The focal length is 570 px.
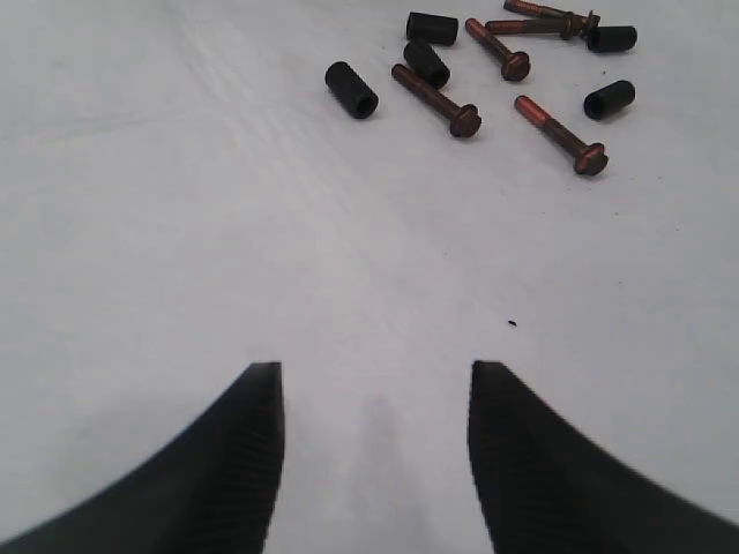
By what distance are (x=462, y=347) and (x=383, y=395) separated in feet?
0.13

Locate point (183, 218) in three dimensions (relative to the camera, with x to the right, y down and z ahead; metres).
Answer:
(-0.083, -0.015, 0.252)

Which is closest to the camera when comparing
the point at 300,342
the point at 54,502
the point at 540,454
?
the point at 540,454

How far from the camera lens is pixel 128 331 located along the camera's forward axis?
0.694 ft

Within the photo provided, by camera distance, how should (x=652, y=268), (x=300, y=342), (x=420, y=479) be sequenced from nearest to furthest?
1. (x=420, y=479)
2. (x=300, y=342)
3. (x=652, y=268)

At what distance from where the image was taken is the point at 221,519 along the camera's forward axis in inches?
2.96

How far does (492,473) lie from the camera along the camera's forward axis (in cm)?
10.2

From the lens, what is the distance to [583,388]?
229 millimetres

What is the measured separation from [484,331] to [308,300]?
0.07 metres

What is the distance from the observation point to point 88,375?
0.20 meters

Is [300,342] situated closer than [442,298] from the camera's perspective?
Yes

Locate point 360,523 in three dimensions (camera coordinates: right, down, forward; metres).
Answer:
(-0.003, 0.086, 0.181)

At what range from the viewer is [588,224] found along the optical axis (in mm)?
295

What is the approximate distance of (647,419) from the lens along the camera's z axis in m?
0.23

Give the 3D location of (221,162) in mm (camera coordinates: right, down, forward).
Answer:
(-73, -44, 279)

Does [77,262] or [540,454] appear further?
[77,262]

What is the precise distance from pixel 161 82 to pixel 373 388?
20.8 cm

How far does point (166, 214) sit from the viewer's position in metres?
0.25

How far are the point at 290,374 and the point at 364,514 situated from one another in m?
0.06

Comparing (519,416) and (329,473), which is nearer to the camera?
(519,416)

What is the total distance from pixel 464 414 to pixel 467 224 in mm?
101

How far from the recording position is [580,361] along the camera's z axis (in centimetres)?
23.7
